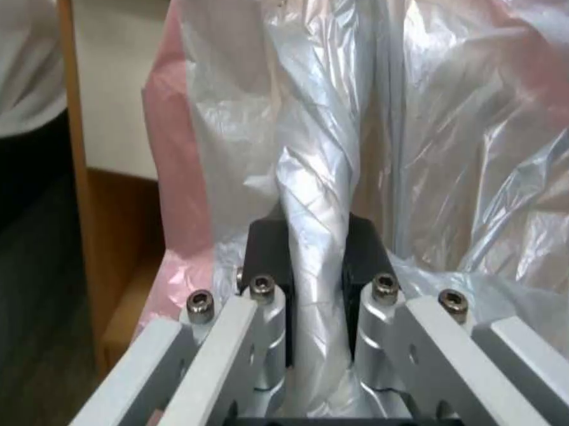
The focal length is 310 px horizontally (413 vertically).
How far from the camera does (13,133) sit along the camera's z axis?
33.8 cm

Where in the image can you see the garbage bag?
[353, 108]

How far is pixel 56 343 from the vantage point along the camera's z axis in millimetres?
509

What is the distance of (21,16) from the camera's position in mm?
326

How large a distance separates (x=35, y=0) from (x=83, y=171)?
15.0 cm

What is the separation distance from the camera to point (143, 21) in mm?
305

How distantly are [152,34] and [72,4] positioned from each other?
3.08 inches

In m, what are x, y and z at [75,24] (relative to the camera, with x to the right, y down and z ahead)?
(-0.212, -0.144, 0.306)

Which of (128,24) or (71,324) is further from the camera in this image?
(71,324)

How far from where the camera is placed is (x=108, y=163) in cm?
38.1

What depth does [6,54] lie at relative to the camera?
1.019ft

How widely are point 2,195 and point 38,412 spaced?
0.831 feet

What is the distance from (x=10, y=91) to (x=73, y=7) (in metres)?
0.105

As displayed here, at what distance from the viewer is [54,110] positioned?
0.399m

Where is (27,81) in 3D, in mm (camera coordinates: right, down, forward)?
(-298, -114, 349)

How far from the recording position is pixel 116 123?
1.170 ft

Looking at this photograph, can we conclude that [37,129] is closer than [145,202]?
Yes

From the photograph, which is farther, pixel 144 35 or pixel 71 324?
pixel 71 324
